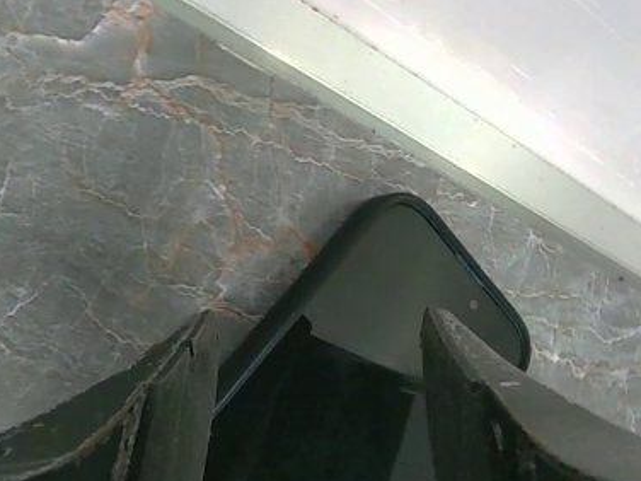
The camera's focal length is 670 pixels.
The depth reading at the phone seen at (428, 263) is 19.2cm.
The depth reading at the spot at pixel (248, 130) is 18.1cm.
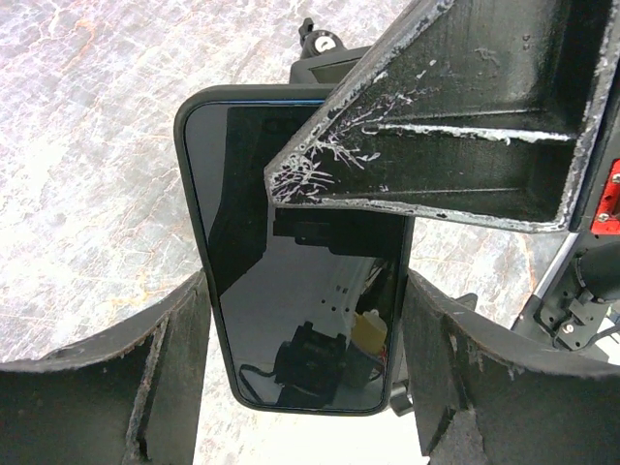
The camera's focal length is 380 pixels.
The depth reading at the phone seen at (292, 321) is 14.8cm.
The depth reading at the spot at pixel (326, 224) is 12.7cm.
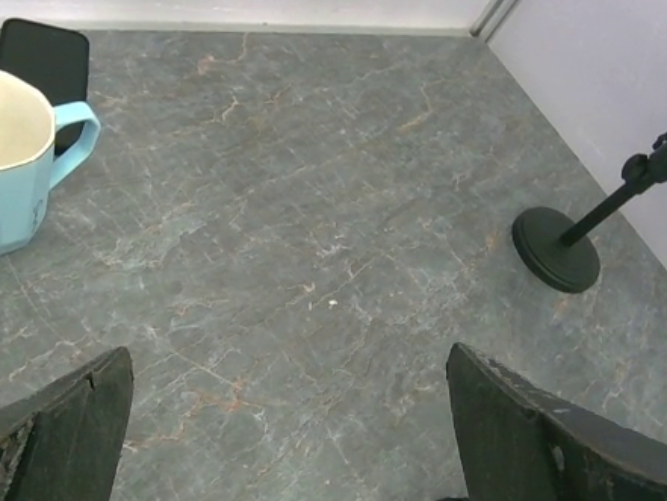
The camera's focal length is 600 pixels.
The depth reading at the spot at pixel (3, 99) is 36.7cm.
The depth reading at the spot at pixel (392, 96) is 74.5cm.
